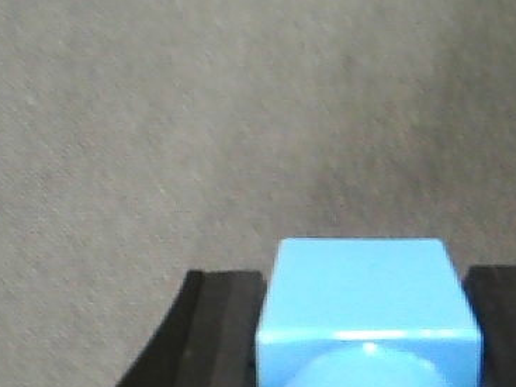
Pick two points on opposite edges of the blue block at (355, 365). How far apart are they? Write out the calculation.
True span ≈ 2.9 cm
Opposite edges: (256, 365), (481, 365)
Span in pixels = 481 − 256 = 225 px
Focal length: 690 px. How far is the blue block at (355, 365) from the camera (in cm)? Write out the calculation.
Distance from the camera = focal length × true span ÷ span in pixels = 690 × 2.9 ÷ 225 = 8.9 cm
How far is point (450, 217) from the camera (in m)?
0.221
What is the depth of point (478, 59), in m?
0.227
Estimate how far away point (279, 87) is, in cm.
23.2
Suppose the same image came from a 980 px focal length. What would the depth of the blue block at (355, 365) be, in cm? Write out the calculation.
Distance from the camera = focal length × true span ÷ span in pixels = 980 × 2.9 ÷ 225 = 12.6 cm
